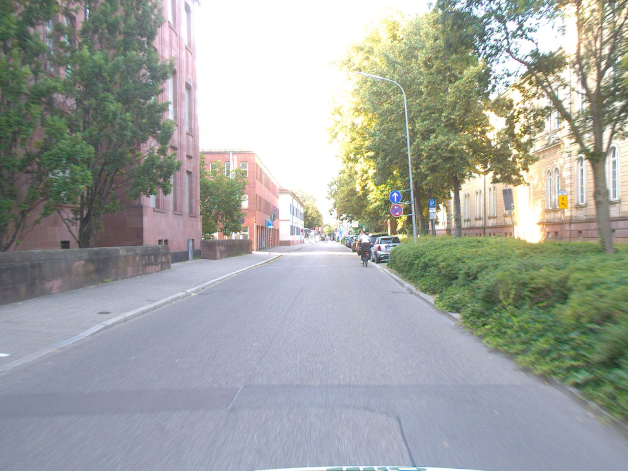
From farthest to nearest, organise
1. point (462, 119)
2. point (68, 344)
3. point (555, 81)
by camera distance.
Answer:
1. point (462, 119)
2. point (555, 81)
3. point (68, 344)

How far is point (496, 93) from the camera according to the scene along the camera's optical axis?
51.1ft

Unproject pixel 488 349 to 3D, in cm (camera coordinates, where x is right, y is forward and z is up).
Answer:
(239, 858, -149)

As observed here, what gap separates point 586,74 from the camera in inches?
500

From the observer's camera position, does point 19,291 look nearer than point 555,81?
Yes

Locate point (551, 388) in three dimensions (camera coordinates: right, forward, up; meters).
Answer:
(2.39, 6.30, -1.47)

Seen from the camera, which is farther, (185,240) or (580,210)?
(580,210)

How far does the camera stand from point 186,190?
34168 mm

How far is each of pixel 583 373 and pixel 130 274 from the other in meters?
17.7

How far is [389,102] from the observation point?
3838cm

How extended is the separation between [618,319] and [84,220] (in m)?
18.3

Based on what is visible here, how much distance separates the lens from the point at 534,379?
6758mm

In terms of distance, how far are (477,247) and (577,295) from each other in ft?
38.6

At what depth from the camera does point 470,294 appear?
12.4 m

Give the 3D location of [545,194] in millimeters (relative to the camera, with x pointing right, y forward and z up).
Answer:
(20064, 53981, 3426)

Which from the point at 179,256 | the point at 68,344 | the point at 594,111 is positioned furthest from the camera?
the point at 179,256

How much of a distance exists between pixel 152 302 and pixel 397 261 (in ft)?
45.1

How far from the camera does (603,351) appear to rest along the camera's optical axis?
5462 millimetres

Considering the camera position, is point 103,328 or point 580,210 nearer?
point 103,328

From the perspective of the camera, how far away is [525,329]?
806 cm

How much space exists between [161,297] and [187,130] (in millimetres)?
21346

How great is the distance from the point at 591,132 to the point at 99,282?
1369cm

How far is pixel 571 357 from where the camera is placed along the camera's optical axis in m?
6.46
